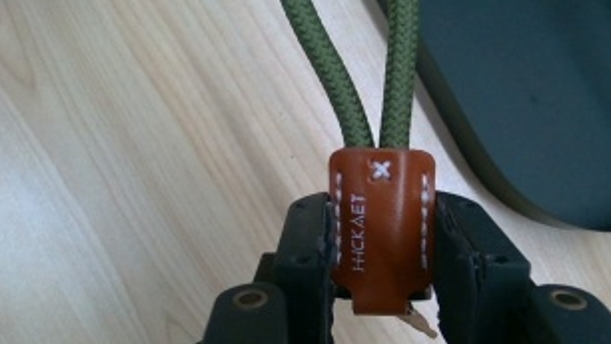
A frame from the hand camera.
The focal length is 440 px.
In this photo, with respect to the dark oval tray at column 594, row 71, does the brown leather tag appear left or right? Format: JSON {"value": "left"}
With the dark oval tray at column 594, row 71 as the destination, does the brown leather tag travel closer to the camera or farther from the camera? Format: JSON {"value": "farther"}
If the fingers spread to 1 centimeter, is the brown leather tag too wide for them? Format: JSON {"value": true}
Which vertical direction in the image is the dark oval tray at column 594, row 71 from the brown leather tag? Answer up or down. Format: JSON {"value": "up"}
